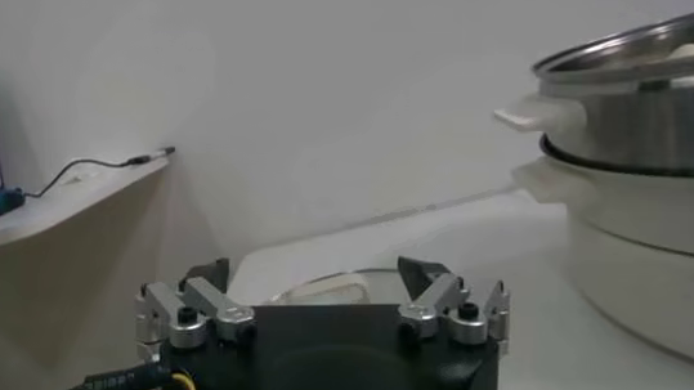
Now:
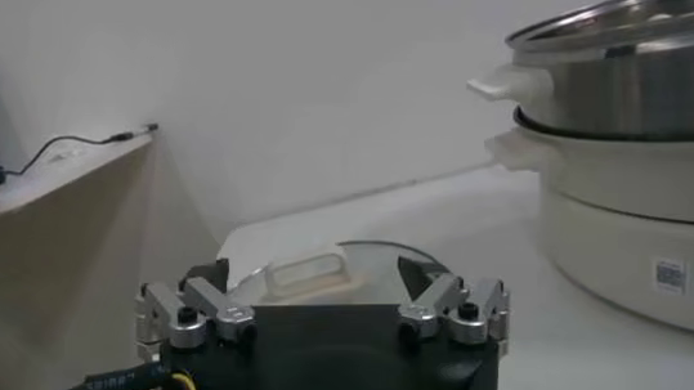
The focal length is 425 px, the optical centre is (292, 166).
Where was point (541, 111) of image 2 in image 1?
[572, 142]
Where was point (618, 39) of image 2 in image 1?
[653, 73]
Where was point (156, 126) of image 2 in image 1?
[173, 150]
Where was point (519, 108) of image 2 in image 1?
[546, 137]
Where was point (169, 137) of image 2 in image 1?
[186, 160]
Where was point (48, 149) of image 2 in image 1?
[66, 173]
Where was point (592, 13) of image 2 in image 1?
[619, 41]
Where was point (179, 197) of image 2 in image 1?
[194, 220]
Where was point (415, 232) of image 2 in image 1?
[435, 260]
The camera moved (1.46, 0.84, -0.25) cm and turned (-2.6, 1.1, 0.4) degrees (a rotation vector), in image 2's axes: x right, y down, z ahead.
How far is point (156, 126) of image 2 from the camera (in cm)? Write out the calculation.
Match in image 1: (173, 150)
Lens distortion: small
Without the rotation = (173, 150) rotated by (2.6, -1.1, -0.4) degrees = (164, 131)
Parallax in x = 164 - 156 = 8 px, too small to triangulate
Depth by eye: about 73.7 cm
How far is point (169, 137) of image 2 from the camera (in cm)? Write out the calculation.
Match in image 1: (186, 160)
Lens distortion: small
Without the rotation = (186, 160) rotated by (2.6, -1.1, -0.4) degrees = (177, 141)
Parallax in x = 177 - 169 = 8 px, too small to triangulate
Depth by eye: about 74.5 cm
